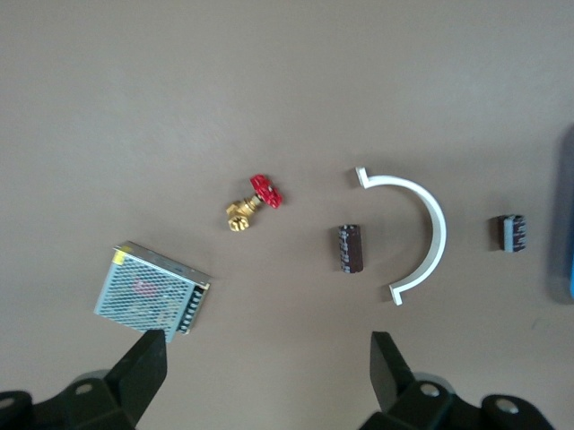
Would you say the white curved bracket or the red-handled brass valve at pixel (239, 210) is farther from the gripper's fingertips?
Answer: the white curved bracket
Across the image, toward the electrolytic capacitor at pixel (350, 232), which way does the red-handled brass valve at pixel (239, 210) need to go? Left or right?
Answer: right
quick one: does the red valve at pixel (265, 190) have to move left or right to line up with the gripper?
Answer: right
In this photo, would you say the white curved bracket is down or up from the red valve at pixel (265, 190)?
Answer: down
